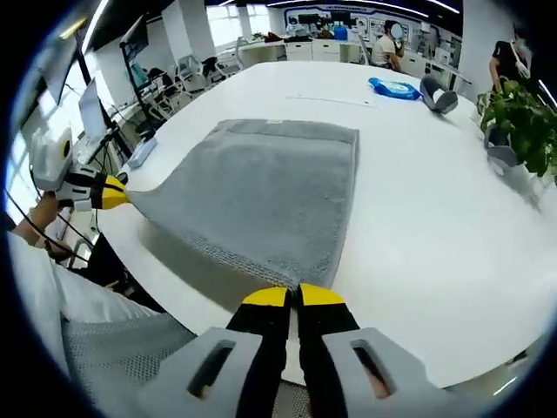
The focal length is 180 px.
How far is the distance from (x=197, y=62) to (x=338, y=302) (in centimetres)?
410.8

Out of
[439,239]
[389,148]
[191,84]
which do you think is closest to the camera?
[439,239]

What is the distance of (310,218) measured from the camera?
217 millimetres

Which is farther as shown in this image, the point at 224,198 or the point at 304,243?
the point at 224,198

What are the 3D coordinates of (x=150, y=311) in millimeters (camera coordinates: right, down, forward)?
(-275, 216, 243)

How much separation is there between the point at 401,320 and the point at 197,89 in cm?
431.2

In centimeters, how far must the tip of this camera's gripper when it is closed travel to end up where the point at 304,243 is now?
7.0

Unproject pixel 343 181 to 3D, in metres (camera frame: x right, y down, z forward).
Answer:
(0.078, -0.031, 0.251)

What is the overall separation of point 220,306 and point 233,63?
10.522 feet

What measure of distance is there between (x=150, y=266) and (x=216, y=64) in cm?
326.6

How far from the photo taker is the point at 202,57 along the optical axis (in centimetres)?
269.5

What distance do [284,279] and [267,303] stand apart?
0.105ft

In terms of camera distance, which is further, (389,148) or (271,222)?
(389,148)

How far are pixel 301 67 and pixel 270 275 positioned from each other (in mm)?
944

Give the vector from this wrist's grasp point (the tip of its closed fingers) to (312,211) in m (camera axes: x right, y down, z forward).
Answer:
(0.019, -0.046, 0.096)

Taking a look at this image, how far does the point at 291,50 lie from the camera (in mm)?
2008

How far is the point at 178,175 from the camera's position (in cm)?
29.9

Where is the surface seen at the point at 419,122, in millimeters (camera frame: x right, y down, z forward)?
(345, -214, 360)

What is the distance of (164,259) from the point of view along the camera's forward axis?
22.5cm

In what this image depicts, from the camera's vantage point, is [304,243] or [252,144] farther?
[252,144]

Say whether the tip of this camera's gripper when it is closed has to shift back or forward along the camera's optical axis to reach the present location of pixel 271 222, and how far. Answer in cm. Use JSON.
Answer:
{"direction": "forward", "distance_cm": 8.9}

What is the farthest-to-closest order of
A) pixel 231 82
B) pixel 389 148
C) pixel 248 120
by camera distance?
pixel 231 82 → pixel 248 120 → pixel 389 148

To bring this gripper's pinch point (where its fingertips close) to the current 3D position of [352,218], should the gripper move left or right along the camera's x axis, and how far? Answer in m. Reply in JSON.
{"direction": "right", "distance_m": 0.073}

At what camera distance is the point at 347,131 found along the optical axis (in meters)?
0.329

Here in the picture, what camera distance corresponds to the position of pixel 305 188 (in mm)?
246

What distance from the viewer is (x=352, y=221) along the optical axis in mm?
227

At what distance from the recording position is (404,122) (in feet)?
1.178
